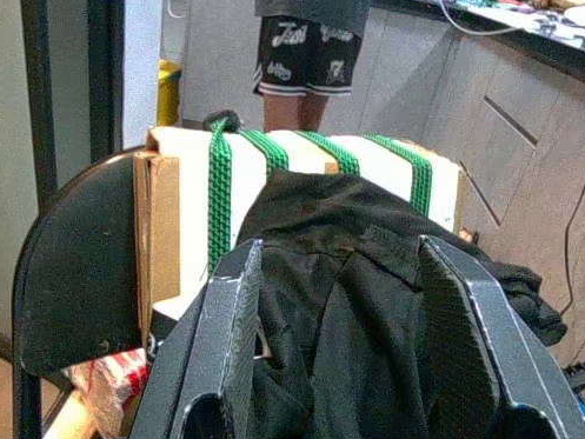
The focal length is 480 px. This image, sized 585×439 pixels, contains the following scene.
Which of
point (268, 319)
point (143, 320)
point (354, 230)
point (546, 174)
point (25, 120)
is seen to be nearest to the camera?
point (268, 319)

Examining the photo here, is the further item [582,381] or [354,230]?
[582,381]

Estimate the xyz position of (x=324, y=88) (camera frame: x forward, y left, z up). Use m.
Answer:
(1.192, -0.080, 0.326)

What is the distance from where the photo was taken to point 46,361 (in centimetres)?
39.5

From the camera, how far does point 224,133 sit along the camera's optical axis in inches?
14.00

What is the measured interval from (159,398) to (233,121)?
33.3cm

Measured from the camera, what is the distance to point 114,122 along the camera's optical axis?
35.06 inches

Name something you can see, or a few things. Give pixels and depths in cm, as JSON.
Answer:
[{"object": "black folding chair", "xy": [78, 267], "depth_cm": 39.2}, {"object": "black garment", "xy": [343, 267], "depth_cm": 27.4}]

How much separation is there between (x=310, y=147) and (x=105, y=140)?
26.13 inches

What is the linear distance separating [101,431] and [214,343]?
3.084 feet

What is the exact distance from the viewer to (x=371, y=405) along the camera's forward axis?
0.774 feet

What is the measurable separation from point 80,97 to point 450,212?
69.0 centimetres

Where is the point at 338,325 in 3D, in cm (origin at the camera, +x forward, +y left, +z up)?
(25.0, -2.4, -5.4)

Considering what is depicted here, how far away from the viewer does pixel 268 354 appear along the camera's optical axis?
237 mm

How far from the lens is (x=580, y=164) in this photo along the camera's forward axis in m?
0.962

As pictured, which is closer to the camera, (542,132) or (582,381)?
(582,381)

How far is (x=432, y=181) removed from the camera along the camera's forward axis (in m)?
0.385

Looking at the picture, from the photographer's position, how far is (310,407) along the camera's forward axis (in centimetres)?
22.8
